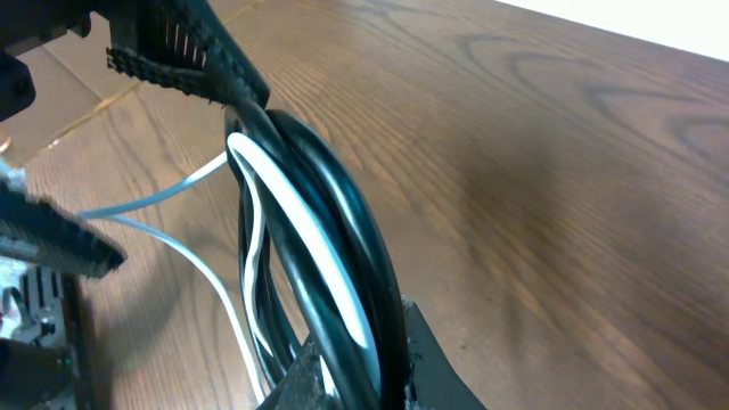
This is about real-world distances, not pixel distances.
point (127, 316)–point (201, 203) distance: 16.5 cm
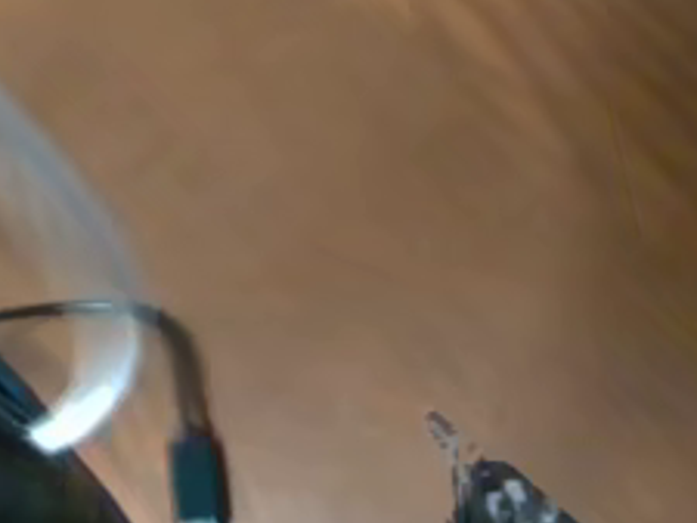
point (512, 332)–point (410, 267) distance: 4.3 cm
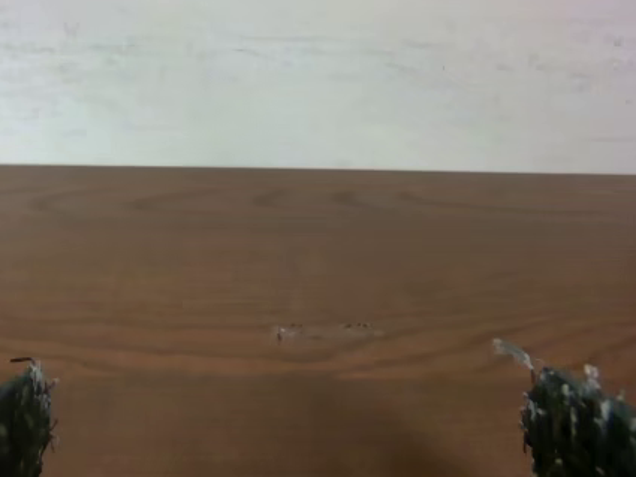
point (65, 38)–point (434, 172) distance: 47.0 cm
